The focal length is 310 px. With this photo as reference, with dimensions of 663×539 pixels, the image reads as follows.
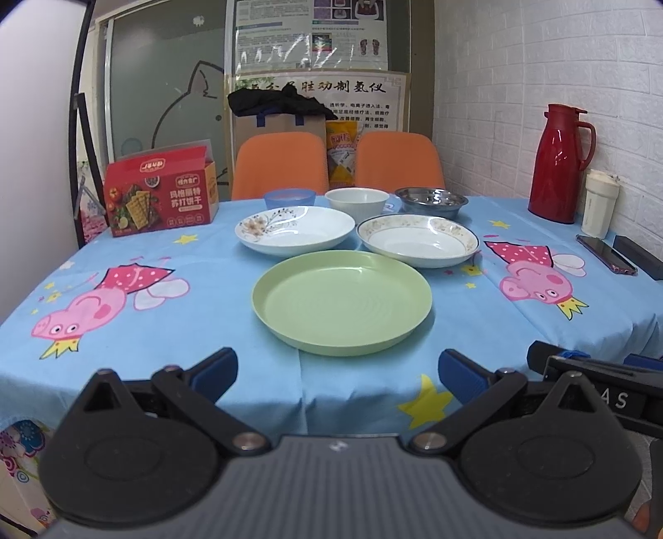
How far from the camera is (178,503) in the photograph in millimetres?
37

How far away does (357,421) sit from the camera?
0.219 meters

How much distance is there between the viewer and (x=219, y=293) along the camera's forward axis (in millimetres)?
332

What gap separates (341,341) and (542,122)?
90.0cm

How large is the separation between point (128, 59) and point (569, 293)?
2.124 m

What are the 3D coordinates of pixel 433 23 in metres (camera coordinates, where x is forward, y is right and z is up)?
(1.195, 0.489, 1.351)

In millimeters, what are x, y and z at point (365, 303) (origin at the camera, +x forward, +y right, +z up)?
(316, 23, -29)

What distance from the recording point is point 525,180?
836mm

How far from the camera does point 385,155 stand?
1127mm

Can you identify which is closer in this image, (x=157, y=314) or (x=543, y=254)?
(x=157, y=314)

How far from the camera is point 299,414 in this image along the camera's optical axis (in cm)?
20.8

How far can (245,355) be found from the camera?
0.244 metres

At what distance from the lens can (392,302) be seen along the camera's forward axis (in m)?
0.316

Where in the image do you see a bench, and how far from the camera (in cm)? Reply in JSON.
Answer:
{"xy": [165, 331], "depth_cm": 26.5}

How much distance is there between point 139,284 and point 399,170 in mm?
1025

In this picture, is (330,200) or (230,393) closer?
(230,393)

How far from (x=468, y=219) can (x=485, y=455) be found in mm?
593

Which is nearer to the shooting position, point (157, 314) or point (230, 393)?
point (230, 393)
